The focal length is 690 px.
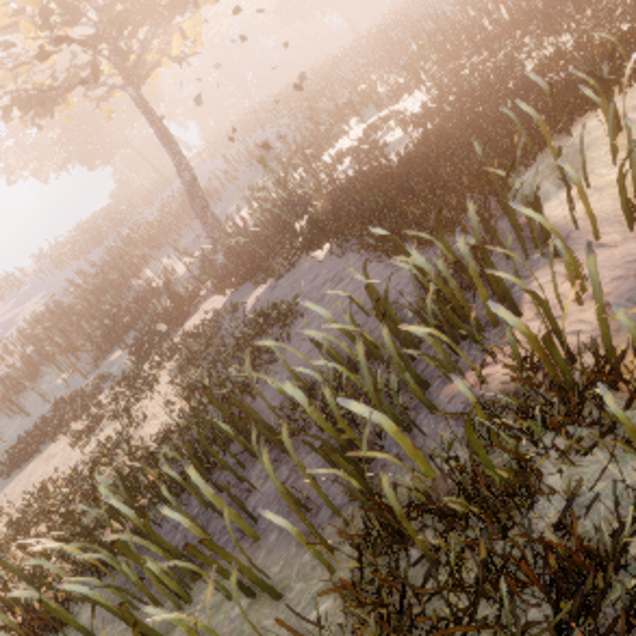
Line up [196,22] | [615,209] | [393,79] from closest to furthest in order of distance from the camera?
[615,209] → [196,22] → [393,79]

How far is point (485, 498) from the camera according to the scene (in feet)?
14.4

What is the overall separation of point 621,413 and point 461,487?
1.45 meters

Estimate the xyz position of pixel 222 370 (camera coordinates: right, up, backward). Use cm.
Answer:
(-169, -96, -1296)

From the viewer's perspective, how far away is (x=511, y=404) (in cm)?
545

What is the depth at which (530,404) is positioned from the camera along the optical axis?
16.4 feet

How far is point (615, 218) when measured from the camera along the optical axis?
753 cm

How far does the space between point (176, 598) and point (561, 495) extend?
14.1ft

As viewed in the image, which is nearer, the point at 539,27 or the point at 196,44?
the point at 539,27

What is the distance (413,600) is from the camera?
439cm

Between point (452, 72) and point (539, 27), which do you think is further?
point (452, 72)

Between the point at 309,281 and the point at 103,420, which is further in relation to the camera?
the point at 103,420

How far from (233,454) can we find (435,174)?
6.71 metres

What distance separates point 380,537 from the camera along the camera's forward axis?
4779mm

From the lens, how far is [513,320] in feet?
16.5

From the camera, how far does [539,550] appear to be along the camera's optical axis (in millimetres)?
4115

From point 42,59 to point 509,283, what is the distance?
50.3ft

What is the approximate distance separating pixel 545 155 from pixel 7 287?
174ft

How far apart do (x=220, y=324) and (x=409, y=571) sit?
11912mm

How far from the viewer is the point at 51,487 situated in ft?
49.8

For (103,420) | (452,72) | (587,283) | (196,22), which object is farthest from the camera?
(196,22)

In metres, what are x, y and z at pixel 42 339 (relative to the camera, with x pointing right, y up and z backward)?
(-10.55, -0.86, -28.00)

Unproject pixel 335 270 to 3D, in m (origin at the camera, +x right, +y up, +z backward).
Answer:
(0.38, 0.88, -12.93)
